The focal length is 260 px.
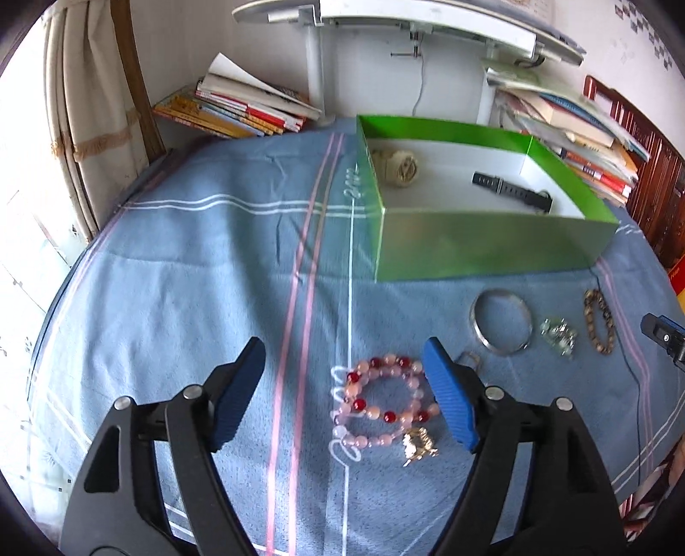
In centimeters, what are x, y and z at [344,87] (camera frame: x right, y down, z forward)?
(0.5, -40.0, 47.0)

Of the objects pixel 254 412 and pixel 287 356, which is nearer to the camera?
pixel 254 412

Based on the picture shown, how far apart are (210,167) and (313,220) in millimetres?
234

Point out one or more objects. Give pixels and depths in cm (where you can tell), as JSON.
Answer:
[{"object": "green box", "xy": [492, 248], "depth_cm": 18.2}, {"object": "blue striped cloth", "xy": [193, 278], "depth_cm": 22.1}, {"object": "pink-and-red bead bracelet", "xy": [381, 402]}, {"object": "cream watch", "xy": [398, 165], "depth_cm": 27.3}, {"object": "plain silver bangle", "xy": [503, 323]}, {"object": "small gold charm", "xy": [418, 445], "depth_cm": 13.0}]

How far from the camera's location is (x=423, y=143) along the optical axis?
31.1 cm

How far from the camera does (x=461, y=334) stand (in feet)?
0.59

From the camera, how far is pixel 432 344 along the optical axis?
10.0cm

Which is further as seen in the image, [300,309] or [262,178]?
[262,178]

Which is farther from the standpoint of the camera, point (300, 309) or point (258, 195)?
point (258, 195)

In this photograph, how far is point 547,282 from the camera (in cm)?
20.5

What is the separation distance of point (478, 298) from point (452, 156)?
229 mm

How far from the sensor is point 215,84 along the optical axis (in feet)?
0.98

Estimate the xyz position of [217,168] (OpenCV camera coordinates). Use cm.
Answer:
(-19.5, -16.0, 35.5)

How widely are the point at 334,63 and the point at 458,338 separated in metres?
0.56

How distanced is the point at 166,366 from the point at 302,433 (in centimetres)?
12.1

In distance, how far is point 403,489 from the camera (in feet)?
0.37

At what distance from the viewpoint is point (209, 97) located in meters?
0.34

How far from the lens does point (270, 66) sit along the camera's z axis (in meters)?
0.42
